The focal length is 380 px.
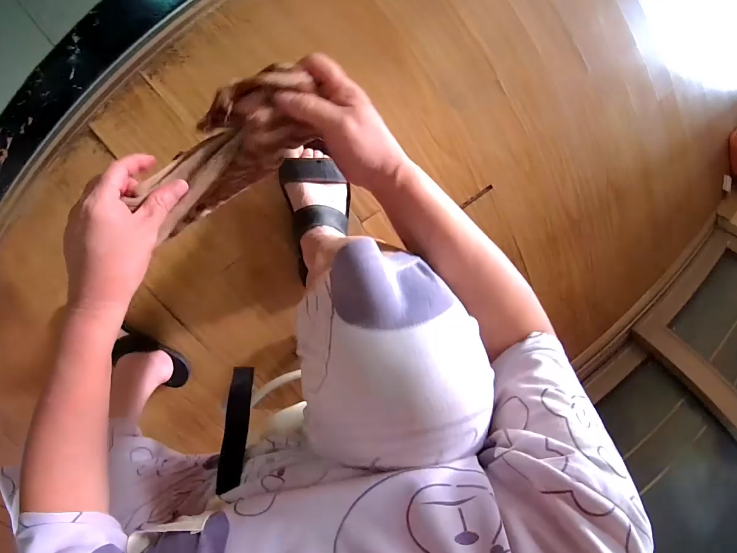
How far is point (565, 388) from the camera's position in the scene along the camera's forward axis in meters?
0.257

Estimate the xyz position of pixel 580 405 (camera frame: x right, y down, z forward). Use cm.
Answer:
(16.7, 9.1, 24.1)

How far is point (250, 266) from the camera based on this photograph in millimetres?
648

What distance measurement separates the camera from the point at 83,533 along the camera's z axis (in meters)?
0.174

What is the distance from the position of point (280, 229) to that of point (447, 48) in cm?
46.5

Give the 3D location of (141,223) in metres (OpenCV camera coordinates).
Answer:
(-0.159, -0.042, 0.231)

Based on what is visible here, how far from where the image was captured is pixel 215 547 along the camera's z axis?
0.204 m

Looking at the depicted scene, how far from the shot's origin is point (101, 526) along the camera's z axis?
0.197m

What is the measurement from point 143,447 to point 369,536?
38.9 cm

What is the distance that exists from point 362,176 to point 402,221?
0.051 meters

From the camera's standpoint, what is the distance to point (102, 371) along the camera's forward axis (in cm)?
21.5

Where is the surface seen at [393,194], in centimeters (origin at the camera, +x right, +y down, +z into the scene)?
(2.2, -6.6, 30.0)

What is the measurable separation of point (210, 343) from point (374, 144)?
56.3cm

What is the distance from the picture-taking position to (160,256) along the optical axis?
60.9 centimetres

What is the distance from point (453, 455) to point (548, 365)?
11.6 cm

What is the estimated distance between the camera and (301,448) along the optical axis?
366 mm

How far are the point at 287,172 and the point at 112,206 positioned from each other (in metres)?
0.374

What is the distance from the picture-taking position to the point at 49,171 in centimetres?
48.1
